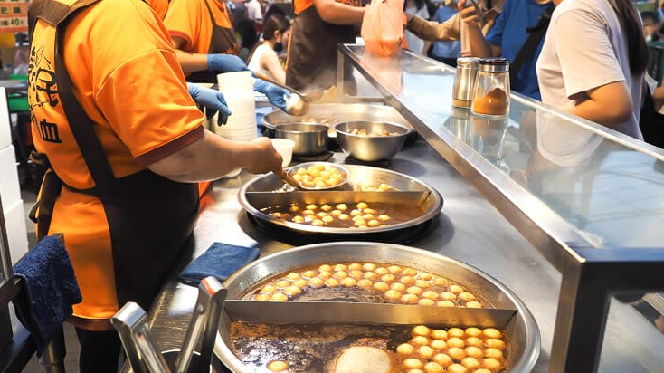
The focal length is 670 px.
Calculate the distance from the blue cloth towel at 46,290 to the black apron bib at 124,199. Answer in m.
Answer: roughly 0.30 m
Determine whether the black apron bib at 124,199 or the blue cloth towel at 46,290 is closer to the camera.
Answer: the blue cloth towel
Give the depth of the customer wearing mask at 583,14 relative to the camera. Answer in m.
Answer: roughly 1.81 m
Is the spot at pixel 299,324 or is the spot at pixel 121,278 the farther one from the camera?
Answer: the spot at pixel 121,278
